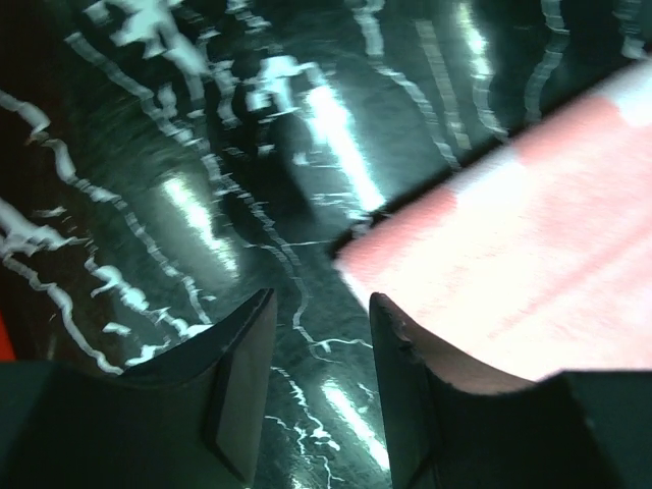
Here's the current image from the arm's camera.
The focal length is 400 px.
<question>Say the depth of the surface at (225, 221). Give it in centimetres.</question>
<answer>I'd say 18.2 centimetres.</answer>
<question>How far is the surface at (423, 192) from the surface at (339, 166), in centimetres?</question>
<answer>~4.4 centimetres</answer>
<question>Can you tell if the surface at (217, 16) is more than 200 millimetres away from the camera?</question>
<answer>No.</answer>
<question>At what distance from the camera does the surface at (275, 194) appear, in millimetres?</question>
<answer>Its depth is about 181 millimetres.</answer>
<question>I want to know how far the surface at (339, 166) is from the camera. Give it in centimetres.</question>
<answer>It's 18.1 centimetres away.</answer>
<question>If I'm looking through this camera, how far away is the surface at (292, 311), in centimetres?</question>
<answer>That's 20.9 centimetres.</answer>
